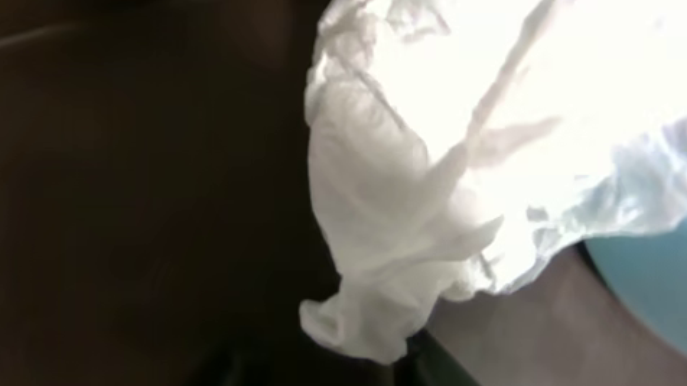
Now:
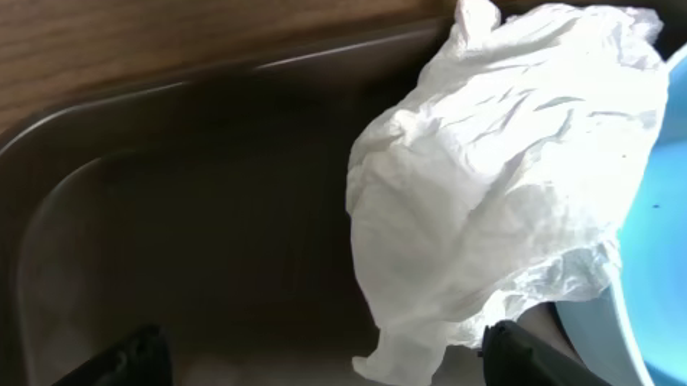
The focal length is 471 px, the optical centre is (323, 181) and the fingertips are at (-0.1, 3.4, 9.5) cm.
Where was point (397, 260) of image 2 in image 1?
[370, 182]
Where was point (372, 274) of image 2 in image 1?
[335, 203]
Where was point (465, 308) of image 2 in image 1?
[471, 239]
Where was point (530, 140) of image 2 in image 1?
out of view
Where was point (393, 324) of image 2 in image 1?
[361, 269]
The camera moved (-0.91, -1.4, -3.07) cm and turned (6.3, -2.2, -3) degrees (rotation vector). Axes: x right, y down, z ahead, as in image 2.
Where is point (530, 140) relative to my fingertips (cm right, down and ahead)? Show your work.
Match in image 1: out of view, so can't triangulate
Depth ~ 10.0 cm
Right of the camera = (x - centre x) * depth / focal length = (530 - 323) * 10.0 / 471 = 4.4 cm
Down from the camera = (y - centre y) * depth / focal length = (140 - 181) * 10.0 / 471 = -0.9 cm
Offset = (right, down, depth) - fingertips = (4.4, -0.9, 10.0) - (-0.1, 3.4, 9.5) = (4.5, -4.3, 0.5) cm
Between the fingers? no
